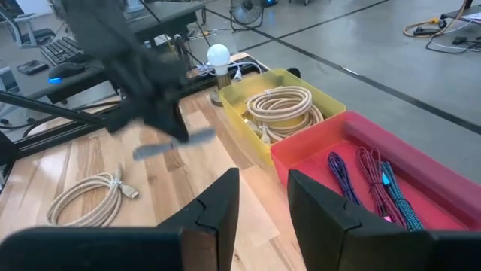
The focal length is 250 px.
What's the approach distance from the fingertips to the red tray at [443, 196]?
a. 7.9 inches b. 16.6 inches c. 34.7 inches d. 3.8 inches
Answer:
a. 7.9 inches
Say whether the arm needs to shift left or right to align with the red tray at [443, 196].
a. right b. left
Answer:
a. right
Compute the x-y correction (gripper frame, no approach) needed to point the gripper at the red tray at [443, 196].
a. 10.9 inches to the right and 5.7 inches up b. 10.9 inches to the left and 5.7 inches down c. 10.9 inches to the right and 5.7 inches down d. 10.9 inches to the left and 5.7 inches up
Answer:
c. 10.9 inches to the right and 5.7 inches down
